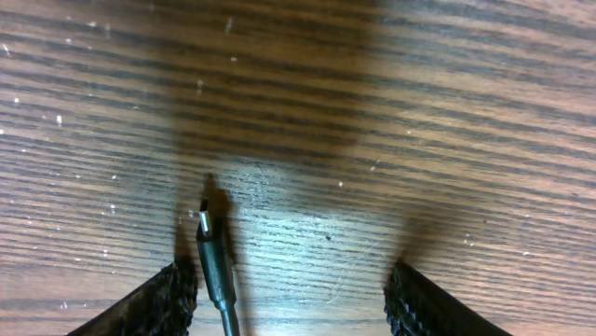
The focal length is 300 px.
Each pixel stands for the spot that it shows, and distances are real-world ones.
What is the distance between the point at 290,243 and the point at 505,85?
0.225 feet

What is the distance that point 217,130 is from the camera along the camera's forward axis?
0.243ft

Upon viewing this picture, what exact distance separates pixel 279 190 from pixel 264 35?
3.9 centimetres

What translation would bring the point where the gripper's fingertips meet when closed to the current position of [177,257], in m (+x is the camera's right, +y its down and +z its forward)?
(-0.037, -0.006, 0.001)

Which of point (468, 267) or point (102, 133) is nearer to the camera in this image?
point (102, 133)

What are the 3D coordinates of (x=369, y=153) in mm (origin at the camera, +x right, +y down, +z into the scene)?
(19, -3, 77)

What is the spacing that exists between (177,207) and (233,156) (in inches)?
0.95

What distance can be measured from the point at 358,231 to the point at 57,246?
9.4 cm

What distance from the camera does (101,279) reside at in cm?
10.1

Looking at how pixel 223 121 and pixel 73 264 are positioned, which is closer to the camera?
pixel 223 121

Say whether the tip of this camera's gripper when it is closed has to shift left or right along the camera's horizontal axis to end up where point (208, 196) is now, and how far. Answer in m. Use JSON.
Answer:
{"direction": "left", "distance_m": 0.024}

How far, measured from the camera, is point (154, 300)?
69mm

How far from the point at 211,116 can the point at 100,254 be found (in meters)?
0.062

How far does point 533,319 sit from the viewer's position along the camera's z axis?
0.109 metres

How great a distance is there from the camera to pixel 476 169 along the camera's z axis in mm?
79

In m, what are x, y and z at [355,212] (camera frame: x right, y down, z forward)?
(0.017, 0.013, 0.086)

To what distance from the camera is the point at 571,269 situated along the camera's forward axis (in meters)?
0.096

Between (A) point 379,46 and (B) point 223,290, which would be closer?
(A) point 379,46

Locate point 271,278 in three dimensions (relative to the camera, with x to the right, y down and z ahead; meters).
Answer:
(-0.008, 0.037, 0.100)

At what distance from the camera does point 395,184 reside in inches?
3.19

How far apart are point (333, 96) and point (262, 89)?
1.7 cm

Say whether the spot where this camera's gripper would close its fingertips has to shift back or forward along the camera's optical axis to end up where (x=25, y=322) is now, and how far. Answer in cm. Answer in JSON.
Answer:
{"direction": "forward", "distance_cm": 1.8}

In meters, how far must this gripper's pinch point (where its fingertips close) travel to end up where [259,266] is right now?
0.012

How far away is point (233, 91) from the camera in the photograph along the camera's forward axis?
6.9cm

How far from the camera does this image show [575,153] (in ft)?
0.249
